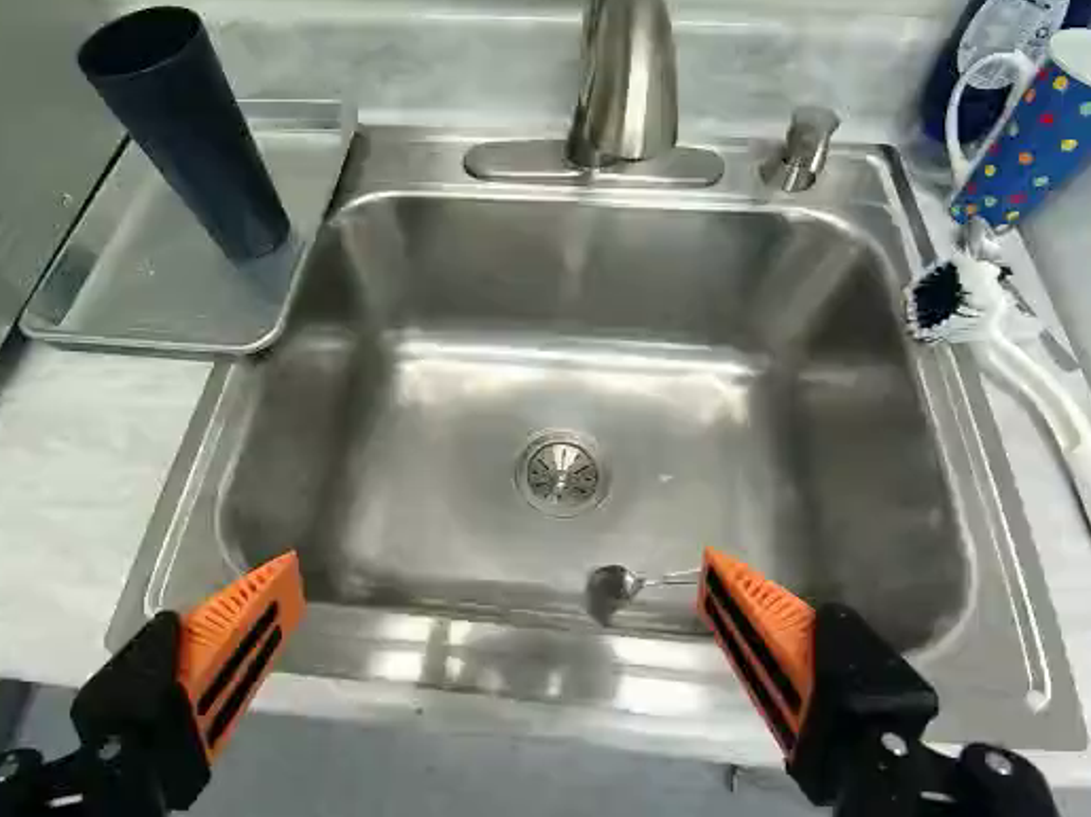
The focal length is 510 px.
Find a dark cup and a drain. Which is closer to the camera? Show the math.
Dark cup: pixel (195, 151), depth: about 37.9 cm
Drain: pixel (562, 470), depth: about 61.6 cm
Depths: 37.9 < 61.6
Closer: dark cup
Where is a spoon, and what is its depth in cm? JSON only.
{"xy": [615, 593], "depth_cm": 54.0}
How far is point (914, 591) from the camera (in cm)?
37.5
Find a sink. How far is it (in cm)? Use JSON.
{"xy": [437, 430], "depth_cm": 63.4}
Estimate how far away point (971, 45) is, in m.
0.419
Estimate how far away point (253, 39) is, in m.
0.512
